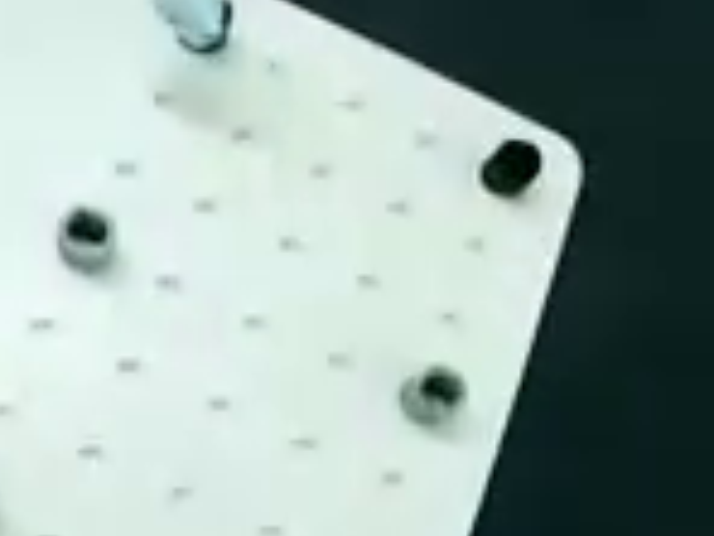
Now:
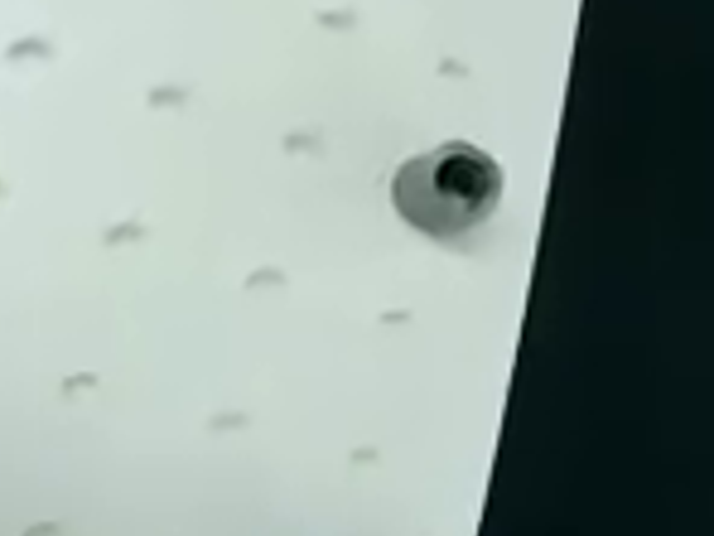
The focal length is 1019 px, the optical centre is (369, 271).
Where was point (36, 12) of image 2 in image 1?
[174, 259]
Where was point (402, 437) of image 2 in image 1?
out of view
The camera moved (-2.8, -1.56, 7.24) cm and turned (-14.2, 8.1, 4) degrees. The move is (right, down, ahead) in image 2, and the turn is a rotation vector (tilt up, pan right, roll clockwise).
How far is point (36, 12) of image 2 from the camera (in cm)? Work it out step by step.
Same point in image 1: (174, 259)
Lens distortion: too large to triangulate
Depth: about 12.9 cm
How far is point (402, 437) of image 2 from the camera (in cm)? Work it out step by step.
Same point in image 1: out of view, so can't triangulate
Depth: about 14.2 cm
